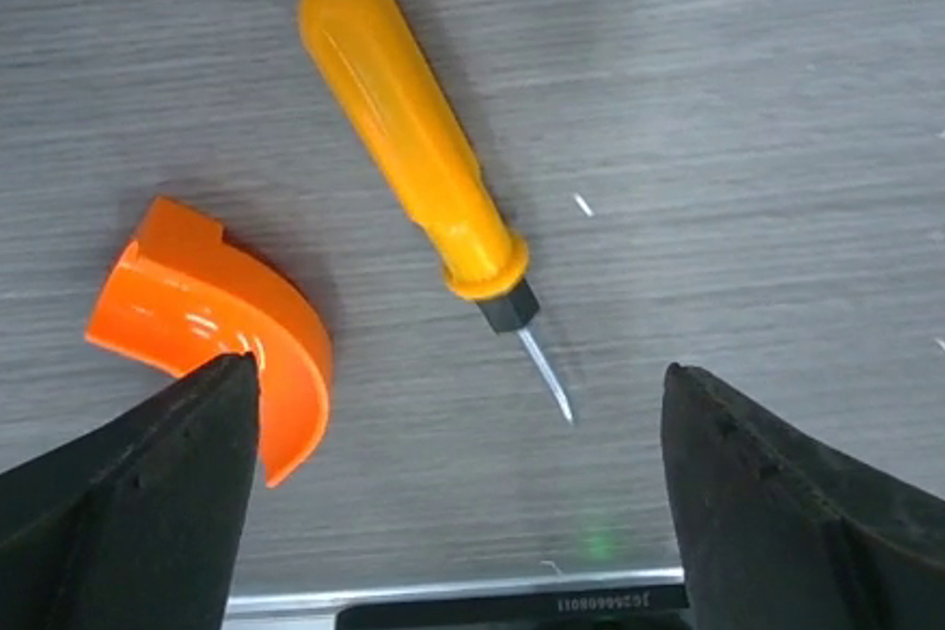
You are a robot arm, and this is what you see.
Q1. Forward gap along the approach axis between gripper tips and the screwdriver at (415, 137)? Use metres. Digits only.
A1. 0.043

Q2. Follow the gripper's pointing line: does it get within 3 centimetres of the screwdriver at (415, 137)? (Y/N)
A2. Y

